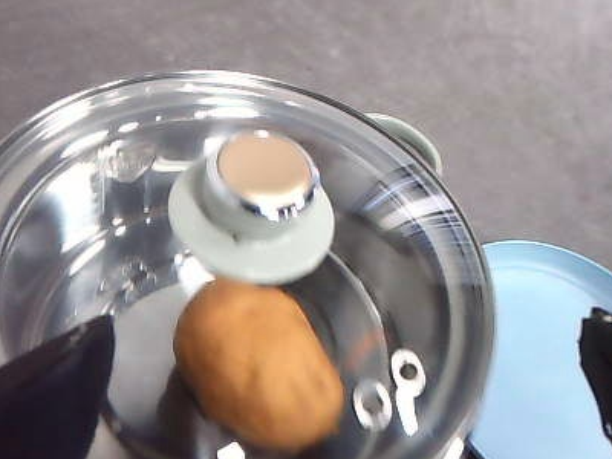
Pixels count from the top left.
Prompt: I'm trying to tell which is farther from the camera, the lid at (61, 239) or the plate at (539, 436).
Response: The plate, it's more distant.

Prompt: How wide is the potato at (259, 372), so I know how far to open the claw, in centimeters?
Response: Approximately 6.4 centimeters.

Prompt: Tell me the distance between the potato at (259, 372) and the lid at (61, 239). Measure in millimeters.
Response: Just about 119 millimeters.

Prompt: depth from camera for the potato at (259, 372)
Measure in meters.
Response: It's 0.318 meters away.

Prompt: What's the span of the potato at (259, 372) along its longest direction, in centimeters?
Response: Estimated 9.1 centimeters.

